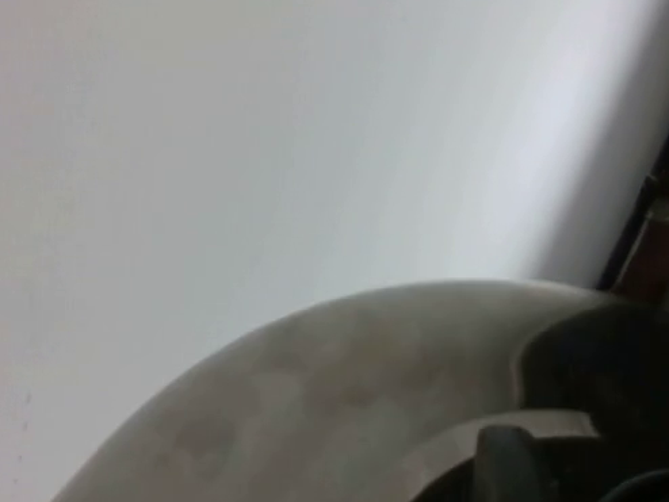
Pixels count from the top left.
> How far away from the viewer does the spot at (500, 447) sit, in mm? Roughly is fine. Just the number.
104
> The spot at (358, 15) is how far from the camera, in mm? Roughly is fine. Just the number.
346
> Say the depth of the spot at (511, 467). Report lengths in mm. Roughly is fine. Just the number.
97
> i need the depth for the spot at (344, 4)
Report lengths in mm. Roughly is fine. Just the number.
337
